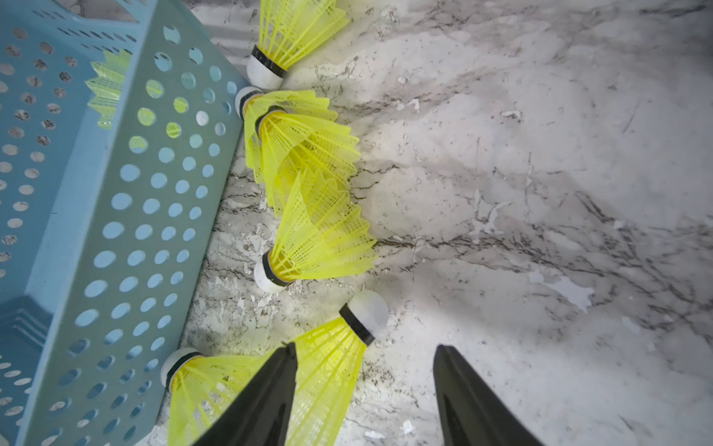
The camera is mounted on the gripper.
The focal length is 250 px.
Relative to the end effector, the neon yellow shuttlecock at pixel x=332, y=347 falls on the left.
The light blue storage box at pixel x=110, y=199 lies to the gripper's left.
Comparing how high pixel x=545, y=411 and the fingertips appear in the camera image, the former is lower.
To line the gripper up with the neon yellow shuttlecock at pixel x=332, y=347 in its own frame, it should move 1.5cm left and 3.2cm down.
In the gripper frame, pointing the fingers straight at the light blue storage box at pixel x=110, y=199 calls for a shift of 12.9cm left and 4.0cm up.
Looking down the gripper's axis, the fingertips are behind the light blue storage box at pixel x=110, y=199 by 5.6cm.
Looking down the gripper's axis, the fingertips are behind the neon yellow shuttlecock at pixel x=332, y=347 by 3.2cm.
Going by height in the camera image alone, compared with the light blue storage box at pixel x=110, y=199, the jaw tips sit lower.
